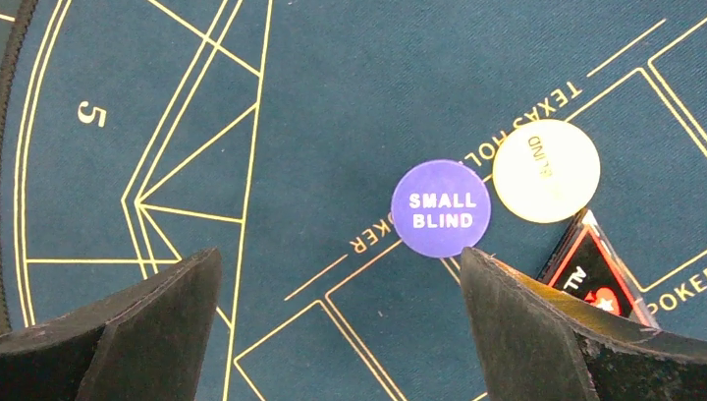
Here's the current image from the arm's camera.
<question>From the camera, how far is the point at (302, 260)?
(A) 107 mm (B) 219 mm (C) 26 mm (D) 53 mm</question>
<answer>(B) 219 mm</answer>
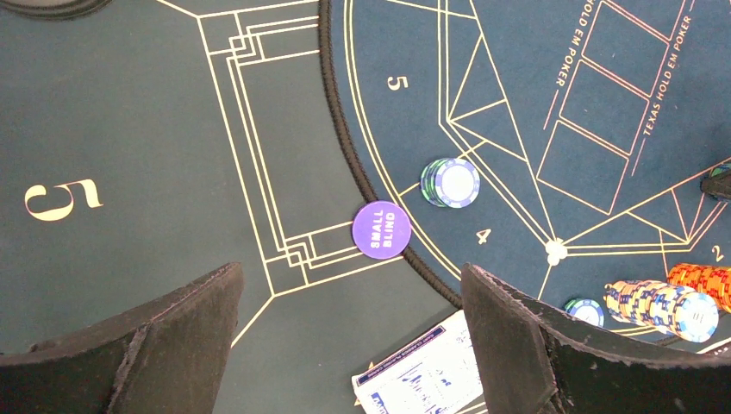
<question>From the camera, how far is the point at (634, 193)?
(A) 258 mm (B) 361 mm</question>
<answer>(B) 361 mm</answer>
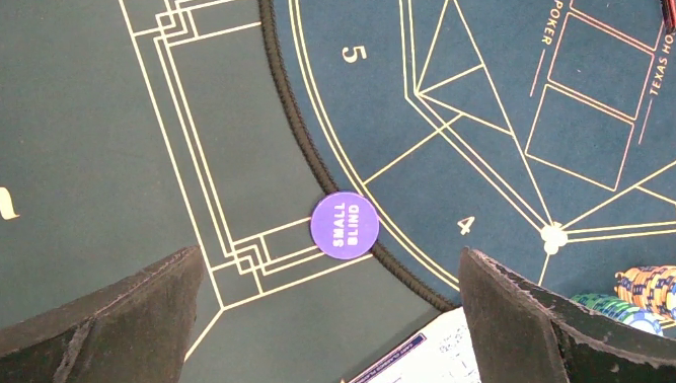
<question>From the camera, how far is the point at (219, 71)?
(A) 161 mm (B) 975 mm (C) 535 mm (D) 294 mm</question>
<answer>(D) 294 mm</answer>
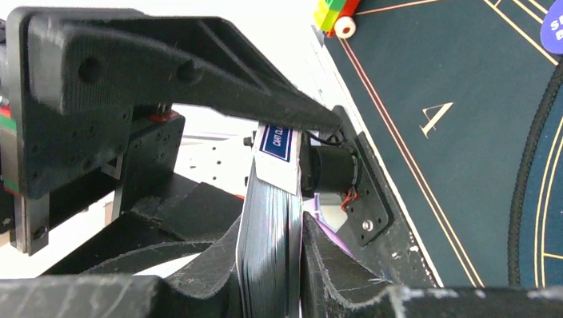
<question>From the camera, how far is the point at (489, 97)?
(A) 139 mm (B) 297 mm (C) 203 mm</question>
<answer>(B) 297 mm</answer>
